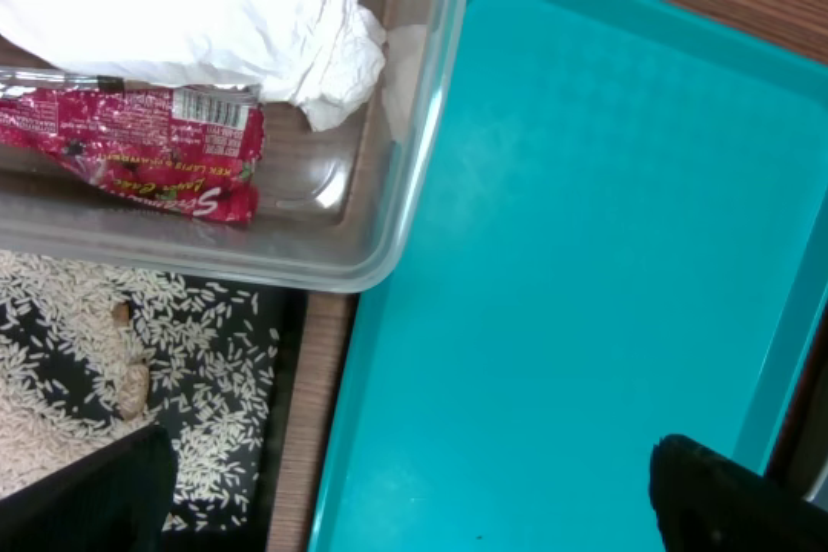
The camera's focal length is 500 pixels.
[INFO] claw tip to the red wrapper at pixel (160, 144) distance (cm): 19.9
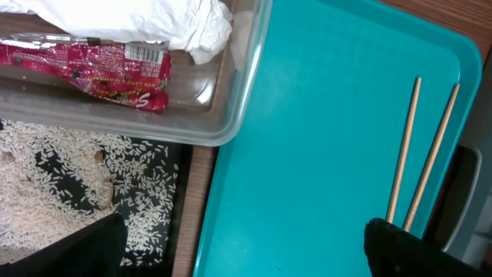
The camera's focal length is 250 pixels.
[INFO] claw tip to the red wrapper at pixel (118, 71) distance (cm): 19.9
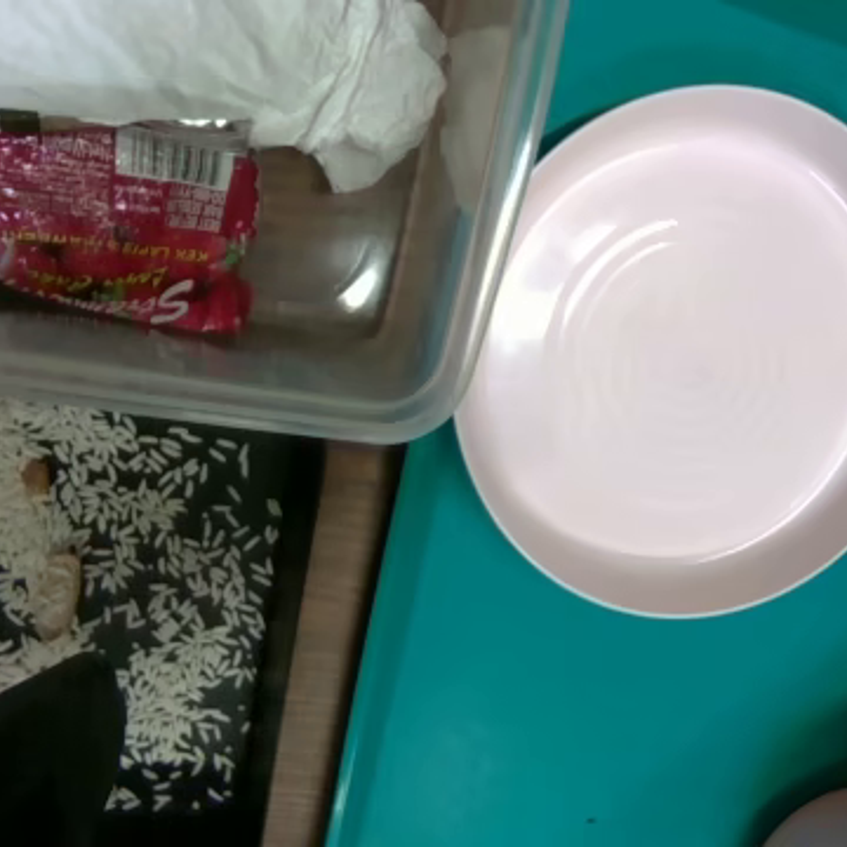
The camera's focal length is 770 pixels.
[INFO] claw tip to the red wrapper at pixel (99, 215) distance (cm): 19.9
